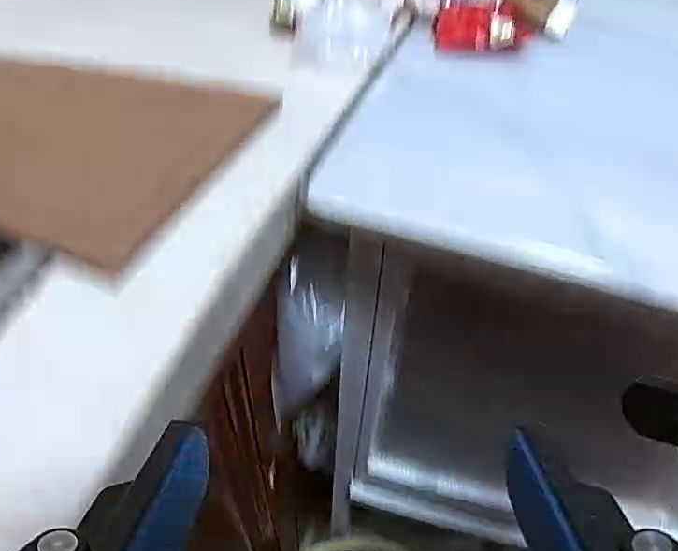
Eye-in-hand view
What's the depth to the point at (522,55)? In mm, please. 452 mm
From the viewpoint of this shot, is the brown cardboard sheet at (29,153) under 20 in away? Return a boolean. True
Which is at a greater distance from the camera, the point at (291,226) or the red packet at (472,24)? The red packet at (472,24)
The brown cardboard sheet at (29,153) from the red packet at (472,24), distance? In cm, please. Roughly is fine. 36 cm
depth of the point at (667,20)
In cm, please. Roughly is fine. 49 cm
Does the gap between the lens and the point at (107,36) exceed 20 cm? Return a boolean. True
